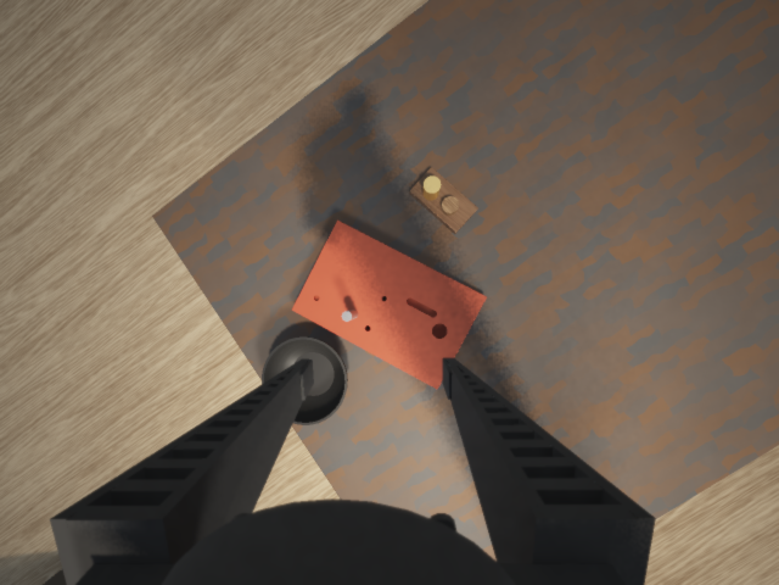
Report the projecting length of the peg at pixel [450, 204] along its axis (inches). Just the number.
0.5
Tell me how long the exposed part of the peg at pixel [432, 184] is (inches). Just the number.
1.1
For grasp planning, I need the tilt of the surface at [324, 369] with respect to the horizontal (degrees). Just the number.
0
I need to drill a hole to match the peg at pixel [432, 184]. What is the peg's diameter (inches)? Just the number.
0.8
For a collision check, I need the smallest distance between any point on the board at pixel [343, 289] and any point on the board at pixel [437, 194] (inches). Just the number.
2.1
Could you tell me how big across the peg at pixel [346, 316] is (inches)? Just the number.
0.5
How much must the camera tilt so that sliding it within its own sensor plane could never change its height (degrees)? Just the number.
5
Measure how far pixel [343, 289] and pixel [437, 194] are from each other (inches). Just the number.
6.4
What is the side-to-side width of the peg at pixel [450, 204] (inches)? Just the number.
0.8
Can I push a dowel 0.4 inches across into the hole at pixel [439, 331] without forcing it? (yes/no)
yes
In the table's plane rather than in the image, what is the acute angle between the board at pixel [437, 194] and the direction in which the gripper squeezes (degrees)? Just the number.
43
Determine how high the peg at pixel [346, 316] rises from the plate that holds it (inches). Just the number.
1.5
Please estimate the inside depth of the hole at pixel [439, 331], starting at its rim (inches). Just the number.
0.6
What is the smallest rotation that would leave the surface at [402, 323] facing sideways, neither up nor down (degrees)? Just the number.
90
